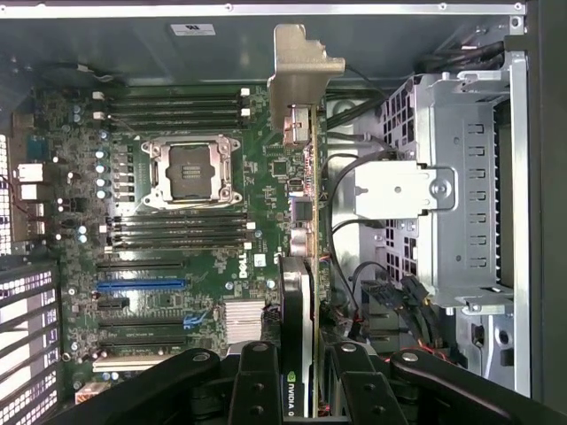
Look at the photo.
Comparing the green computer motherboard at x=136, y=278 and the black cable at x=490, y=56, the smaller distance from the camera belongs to the black cable.
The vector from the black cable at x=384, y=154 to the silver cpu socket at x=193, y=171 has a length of 19 centimeters.
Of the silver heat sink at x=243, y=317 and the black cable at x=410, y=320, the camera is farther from the silver heat sink.
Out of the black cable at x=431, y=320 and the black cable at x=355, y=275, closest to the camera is the black cable at x=431, y=320.
